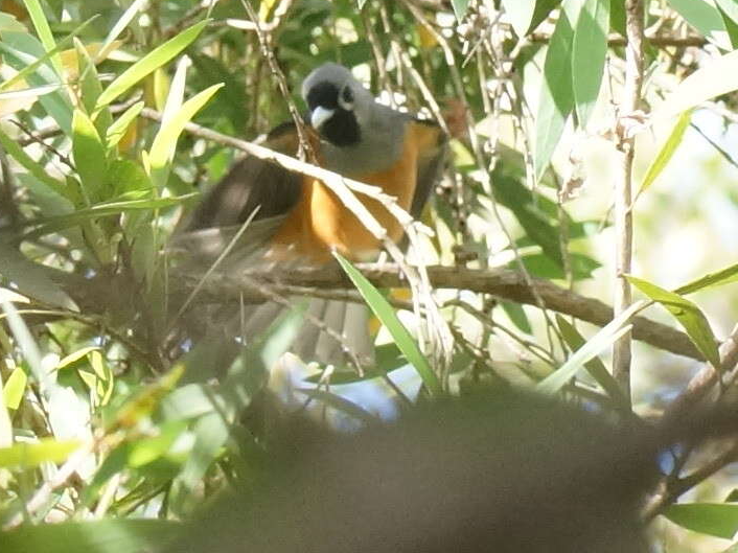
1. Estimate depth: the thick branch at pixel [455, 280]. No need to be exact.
62 centimetres.
